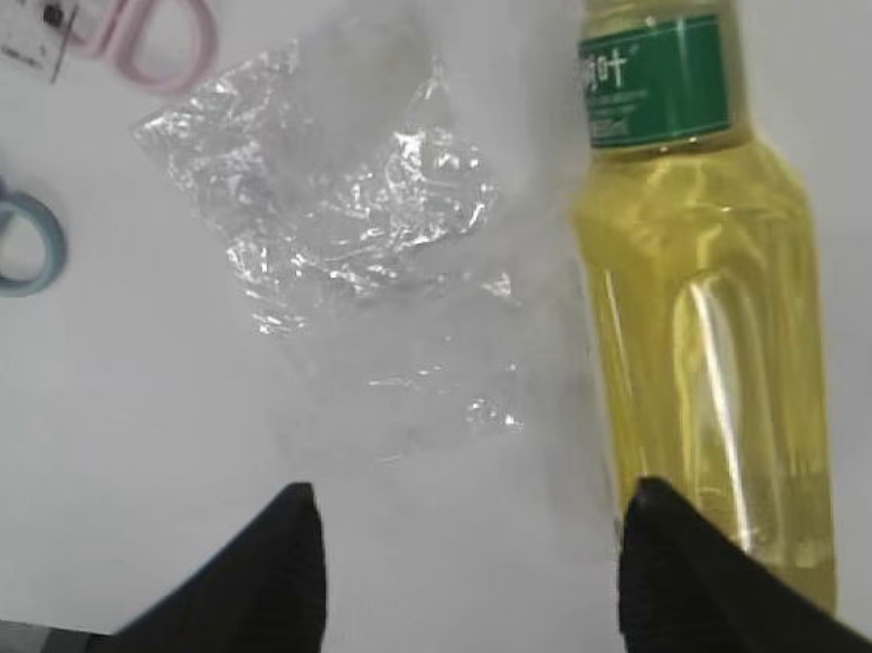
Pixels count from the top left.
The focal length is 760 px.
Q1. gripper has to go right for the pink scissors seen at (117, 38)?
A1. Nope.

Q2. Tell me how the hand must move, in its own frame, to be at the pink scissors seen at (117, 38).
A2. 10.2 cm left, 6.1 cm up, 15.0 cm forward.

